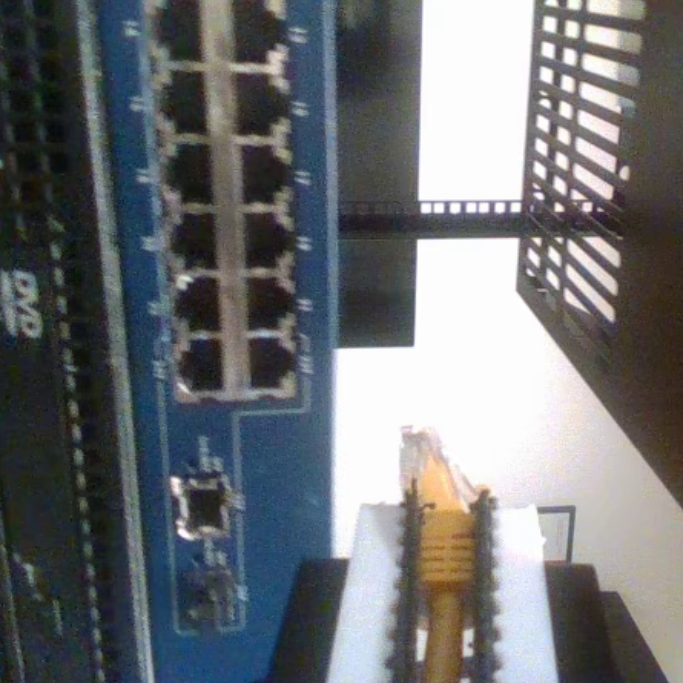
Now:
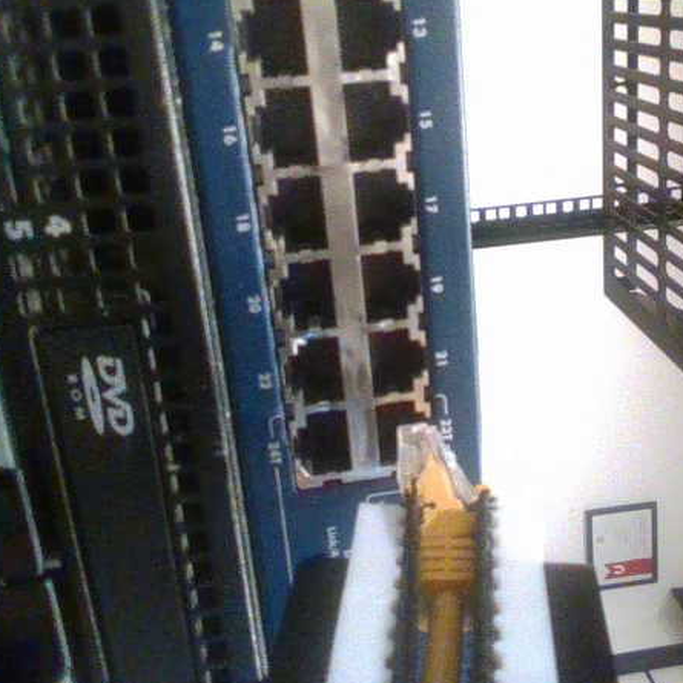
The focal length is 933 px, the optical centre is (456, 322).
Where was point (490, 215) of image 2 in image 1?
[425, 208]
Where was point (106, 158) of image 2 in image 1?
[35, 113]
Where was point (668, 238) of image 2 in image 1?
[571, 245]
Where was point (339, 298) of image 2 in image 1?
[221, 246]
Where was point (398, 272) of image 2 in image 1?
[272, 230]
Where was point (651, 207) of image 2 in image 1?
[561, 215]
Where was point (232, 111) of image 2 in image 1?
[141, 85]
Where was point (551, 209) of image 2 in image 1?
[484, 209]
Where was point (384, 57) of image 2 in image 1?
[267, 55]
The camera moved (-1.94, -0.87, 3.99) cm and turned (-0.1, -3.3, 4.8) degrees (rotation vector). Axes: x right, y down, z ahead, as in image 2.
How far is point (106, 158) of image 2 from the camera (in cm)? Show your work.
Same point in image 1: (35, 113)
Lens distortion: small
Without the rotation = (35, 113) rotated by (0.1, 3.3, -4.8) degrees = (82, 149)
Shift in x = 82 - 106 = -24 px
Pixels from centre = 82 - 456 = -374 px
Depth = (focal length · move right - pixels from centre · move ahead) / shift = (933 · (-1.94) - (-374) · 3.99) / (-24) = (-1810.02 - (-1492.26)) / (-24) = -317.76 / (-24) = 13.2 cm
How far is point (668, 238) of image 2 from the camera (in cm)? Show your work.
Same point in image 1: (571, 245)
Lens distortion: small
Without the rotation = (571, 245) rotated by (0.1, 3.3, -4.8) degrees = (619, 231)
Shift in x = 619 - 668 = -49 px
Pixels from centre = 619 - 456 = 163 px
Depth = (focal length · move right - pixels from centre · move ahead) / shift = (933 · (-1.94) - 163 · 3.99) / (-49) = (-1810.02 - 650.37) / (-49) = -2460.39 / (-49) = 50.2 cm
